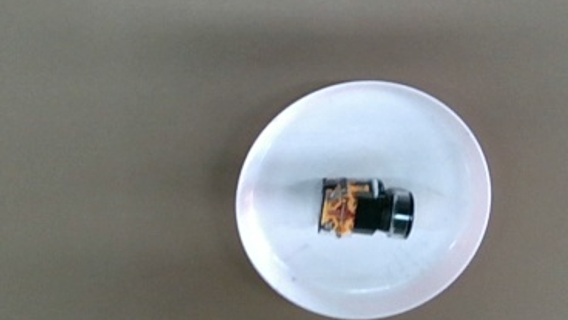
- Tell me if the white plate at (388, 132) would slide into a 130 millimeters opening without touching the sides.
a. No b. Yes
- a.
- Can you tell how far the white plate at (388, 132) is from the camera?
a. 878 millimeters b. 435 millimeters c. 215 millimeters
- b.
